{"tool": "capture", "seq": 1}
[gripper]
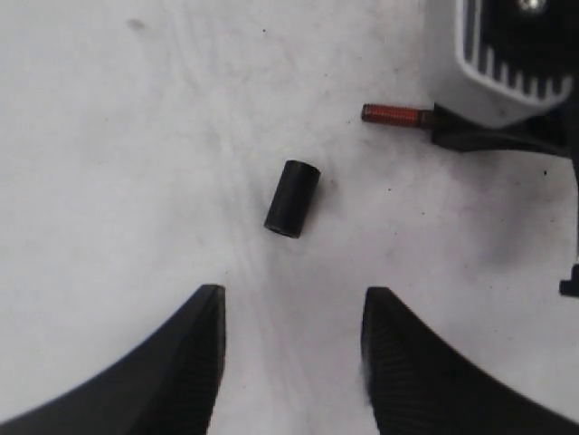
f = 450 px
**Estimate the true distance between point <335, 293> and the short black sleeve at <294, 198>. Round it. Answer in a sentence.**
The real-world distance between point <335, 293> and the short black sleeve at <294, 198> is approximately 5 centimetres.

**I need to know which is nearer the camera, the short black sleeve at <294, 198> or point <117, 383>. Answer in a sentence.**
Of the short black sleeve at <294, 198> and point <117, 383>, the camera is closer to point <117, 383>.

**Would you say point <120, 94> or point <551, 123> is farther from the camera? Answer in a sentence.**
Looking at point <120, 94> and point <551, 123>, the one further back is point <120, 94>.

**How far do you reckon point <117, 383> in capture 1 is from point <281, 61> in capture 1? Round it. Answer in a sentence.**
The 3D distance between point <117, 383> in capture 1 and point <281, 61> in capture 1 comes to 19 centimetres.

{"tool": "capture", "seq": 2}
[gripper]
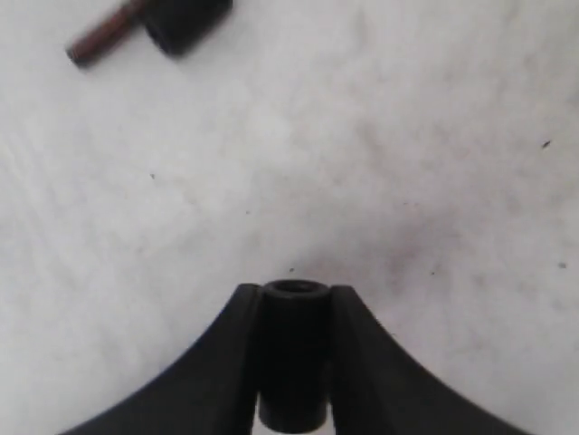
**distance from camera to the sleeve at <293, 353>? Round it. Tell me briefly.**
The scene depth at the sleeve at <293, 353> is 10 centimetres.

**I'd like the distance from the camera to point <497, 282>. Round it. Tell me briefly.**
Measured from the camera, point <497, 282> is 17 centimetres away.

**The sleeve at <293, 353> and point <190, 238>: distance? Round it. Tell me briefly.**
From the sleeve at <293, 353> to point <190, 238> it is 8 centimetres.

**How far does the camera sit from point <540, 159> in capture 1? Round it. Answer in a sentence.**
From where the picture was taken, point <540, 159> in capture 1 is about 23 centimetres away.

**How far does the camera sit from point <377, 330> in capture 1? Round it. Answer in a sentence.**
Measured from the camera, point <377, 330> in capture 1 is 10 centimetres away.

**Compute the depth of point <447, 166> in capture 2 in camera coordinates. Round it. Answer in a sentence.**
Point <447, 166> in capture 2 lies at roughly 19 centimetres from the camera.

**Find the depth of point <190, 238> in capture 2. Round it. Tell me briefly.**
The depth of point <190, 238> in capture 2 is 17 centimetres.

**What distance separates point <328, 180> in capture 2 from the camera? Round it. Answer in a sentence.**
In camera coordinates, point <328, 180> in capture 2 has a depth of 18 centimetres.

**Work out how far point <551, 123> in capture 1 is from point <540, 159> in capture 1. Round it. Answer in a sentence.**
The distance separating point <551, 123> in capture 1 and point <540, 159> in capture 1 is roughly 9 centimetres.

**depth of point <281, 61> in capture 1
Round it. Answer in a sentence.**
Point <281, 61> in capture 1 has a depth from the camera of 23 centimetres.

